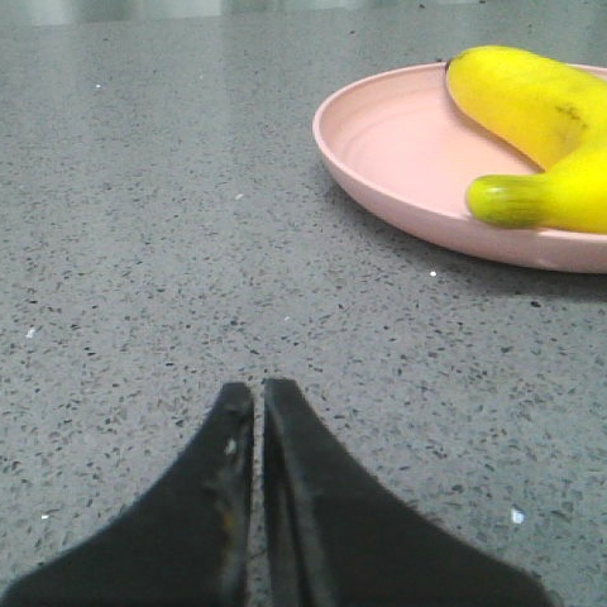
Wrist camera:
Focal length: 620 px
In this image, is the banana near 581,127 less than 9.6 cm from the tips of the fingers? No.
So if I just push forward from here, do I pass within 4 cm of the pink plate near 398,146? No.
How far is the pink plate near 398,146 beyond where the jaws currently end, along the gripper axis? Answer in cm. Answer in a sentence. The pink plate near 398,146 is 22.8 cm ahead.
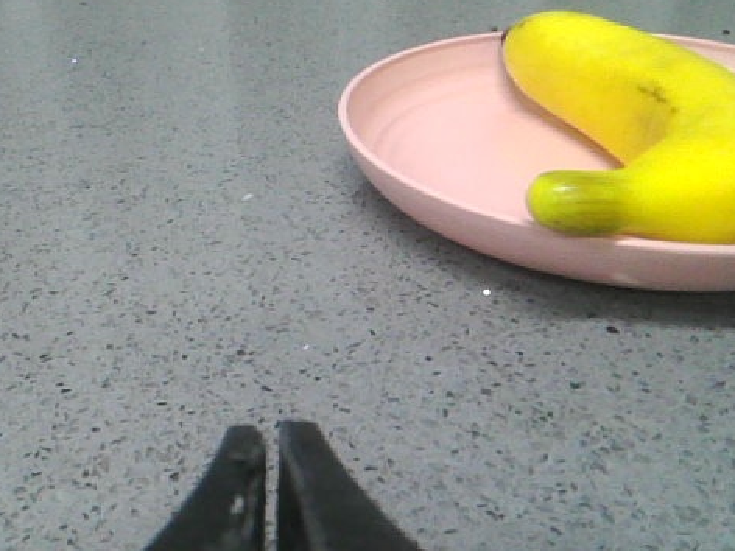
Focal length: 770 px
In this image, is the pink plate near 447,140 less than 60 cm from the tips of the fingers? Yes.
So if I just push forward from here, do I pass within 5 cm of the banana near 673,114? No.
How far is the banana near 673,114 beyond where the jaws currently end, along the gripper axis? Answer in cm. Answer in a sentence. The banana near 673,114 is 14.4 cm ahead.
